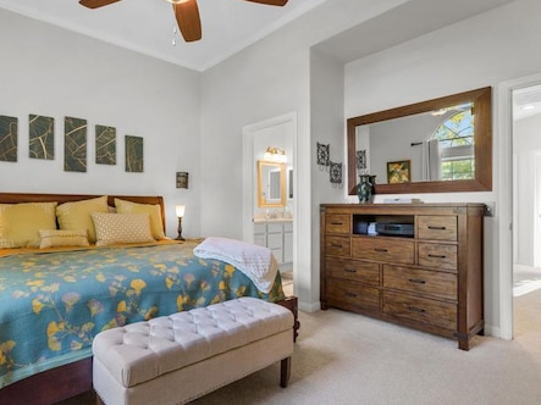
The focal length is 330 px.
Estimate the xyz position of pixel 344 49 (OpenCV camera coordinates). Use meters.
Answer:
(0.76, -1.64, 3.82)

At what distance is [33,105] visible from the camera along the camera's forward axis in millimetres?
3405

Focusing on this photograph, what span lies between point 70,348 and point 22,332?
240 mm

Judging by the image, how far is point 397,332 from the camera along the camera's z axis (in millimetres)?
3118

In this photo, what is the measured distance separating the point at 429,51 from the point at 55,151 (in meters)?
4.12

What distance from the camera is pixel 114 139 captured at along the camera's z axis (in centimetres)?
407

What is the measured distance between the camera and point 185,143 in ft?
16.0

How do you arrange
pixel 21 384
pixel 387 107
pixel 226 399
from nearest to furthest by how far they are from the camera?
pixel 21 384 < pixel 226 399 < pixel 387 107

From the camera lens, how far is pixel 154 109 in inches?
178

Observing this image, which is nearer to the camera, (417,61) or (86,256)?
(86,256)

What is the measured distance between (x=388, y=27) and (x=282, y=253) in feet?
11.7

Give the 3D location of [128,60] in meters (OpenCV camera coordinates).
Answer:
(-1.90, -1.89, 4.26)

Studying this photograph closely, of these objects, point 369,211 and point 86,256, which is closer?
point 86,256

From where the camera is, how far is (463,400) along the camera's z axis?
2.03 m

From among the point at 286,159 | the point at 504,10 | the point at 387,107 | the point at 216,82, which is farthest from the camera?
the point at 286,159

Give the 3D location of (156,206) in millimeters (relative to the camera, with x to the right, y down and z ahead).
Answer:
(-1456, 58, 4014)

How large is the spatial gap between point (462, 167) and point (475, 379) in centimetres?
189

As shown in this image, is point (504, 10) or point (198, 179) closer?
point (504, 10)

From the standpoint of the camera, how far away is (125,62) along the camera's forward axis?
166 inches

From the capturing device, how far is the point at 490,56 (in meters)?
3.26

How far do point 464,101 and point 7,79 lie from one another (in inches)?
180

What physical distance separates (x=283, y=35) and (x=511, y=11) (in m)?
2.04

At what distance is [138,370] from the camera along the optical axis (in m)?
1.30
